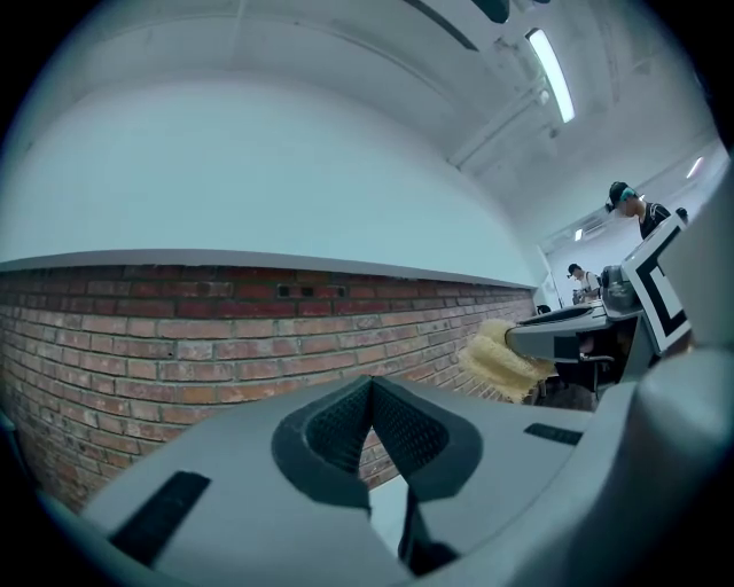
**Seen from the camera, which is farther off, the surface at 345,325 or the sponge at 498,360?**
The surface at 345,325 is further.

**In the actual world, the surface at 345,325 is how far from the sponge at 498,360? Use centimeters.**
Just about 48 centimeters.

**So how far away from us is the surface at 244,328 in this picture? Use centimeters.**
The depth is 42 centimeters.

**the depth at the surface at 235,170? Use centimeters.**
It's roughly 40 centimeters from the lens.

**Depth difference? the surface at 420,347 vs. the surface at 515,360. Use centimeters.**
The gap is 56 centimeters.

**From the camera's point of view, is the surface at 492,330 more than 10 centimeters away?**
yes

